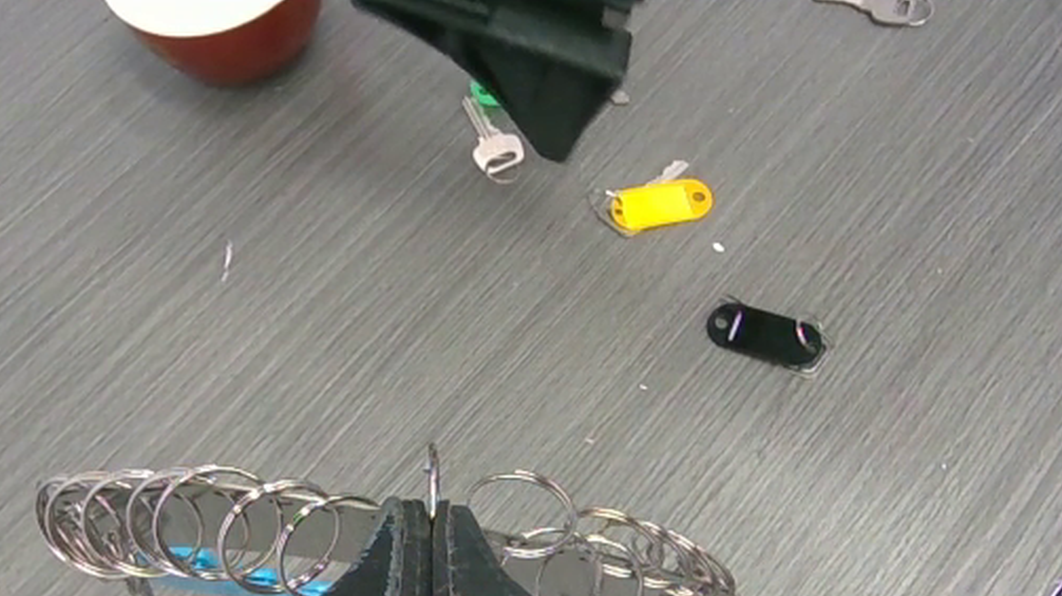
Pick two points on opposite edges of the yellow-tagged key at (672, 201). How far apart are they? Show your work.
Real span: about 4.9 cm
Opposite edges: (611, 214), (711, 194)
Span in the image = sqrt((711 - 611)^2 + (214 - 194)^2) = 102 px
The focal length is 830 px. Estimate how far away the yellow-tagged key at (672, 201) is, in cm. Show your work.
Distance from the camera = focal length * real span / span in the image = 830 * 4.9 / 102 = 39.9 cm
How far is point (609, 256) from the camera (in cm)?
39.2
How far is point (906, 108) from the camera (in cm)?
40.4
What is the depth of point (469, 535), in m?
0.118
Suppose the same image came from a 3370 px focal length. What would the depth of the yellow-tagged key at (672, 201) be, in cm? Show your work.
Distance from the camera = focal length * real span / span in the image = 3370 * 4.9 / 102 = 161.9 cm
